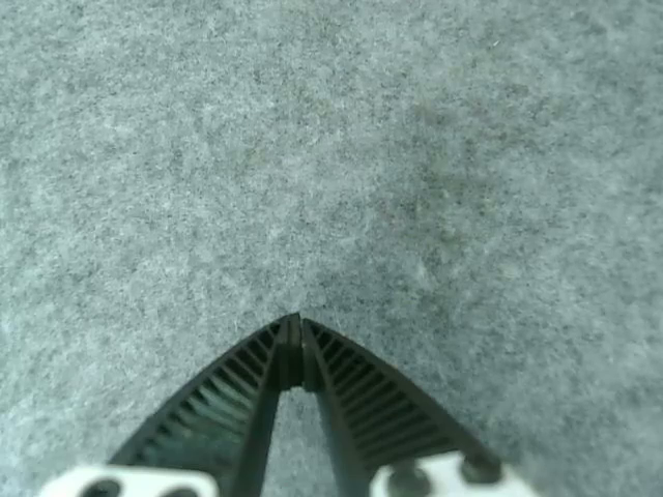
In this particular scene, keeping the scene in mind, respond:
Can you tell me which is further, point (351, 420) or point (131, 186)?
point (131, 186)

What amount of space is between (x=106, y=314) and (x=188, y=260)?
32 millimetres

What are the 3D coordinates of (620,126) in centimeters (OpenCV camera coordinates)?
(10.9, -4.6, 17.7)

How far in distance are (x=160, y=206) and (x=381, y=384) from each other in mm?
113

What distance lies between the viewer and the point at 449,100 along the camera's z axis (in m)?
0.18

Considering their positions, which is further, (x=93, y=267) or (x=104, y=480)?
(x=93, y=267)

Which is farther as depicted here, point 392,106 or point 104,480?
point 392,106

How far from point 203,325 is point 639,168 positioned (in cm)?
16.7

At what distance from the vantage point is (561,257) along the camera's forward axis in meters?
0.16

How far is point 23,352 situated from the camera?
157 mm

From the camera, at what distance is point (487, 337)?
15.6cm

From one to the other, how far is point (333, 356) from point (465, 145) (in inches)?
4.04

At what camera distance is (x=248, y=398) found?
9.5 centimetres

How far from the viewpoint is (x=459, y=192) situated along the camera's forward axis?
171 millimetres

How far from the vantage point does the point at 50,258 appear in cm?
16.6

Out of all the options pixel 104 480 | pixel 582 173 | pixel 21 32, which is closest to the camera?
pixel 104 480

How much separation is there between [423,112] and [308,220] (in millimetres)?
62

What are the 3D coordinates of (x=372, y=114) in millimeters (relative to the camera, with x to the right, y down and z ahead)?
(16, -52, 180)

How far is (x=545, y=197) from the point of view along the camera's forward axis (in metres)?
0.17

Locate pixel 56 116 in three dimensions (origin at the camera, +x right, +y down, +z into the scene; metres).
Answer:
(-0.106, -0.051, 0.182)

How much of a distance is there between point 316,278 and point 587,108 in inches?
4.83

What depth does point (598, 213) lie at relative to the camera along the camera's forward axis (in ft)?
0.55

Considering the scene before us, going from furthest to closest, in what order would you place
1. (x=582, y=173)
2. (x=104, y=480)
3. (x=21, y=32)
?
(x=21, y=32) → (x=582, y=173) → (x=104, y=480)
